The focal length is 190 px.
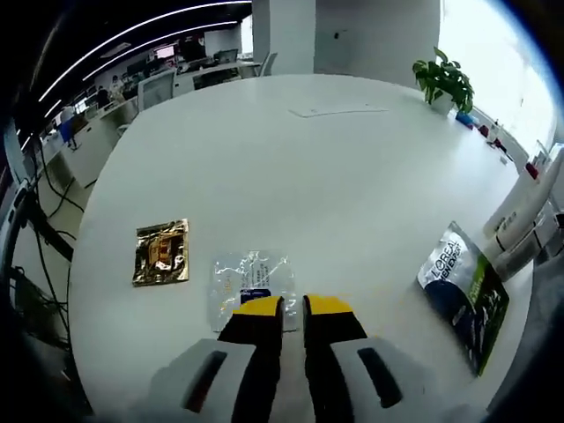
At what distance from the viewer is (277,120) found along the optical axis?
1.057 feet

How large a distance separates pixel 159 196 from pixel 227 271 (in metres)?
0.14

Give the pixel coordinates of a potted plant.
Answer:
(445, 82)

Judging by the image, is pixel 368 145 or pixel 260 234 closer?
pixel 260 234

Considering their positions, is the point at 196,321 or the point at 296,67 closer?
the point at 196,321

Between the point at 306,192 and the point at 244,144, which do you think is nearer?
the point at 306,192

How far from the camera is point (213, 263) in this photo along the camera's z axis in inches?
5.54

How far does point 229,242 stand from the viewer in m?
0.15

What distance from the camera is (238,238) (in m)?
0.16

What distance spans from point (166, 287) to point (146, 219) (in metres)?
0.09

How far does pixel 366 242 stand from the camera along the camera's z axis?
154mm

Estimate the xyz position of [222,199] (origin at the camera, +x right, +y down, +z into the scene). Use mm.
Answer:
(-66, -12, 188)

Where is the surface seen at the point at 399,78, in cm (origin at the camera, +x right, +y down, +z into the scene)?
(150.2, -175.0, 164.3)

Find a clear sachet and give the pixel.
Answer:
(251, 284)

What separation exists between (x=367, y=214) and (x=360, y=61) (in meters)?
3.08

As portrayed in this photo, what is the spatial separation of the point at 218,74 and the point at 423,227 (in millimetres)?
3148

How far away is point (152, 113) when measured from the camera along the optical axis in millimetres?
472

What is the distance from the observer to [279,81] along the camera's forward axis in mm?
607

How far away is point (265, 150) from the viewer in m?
0.25
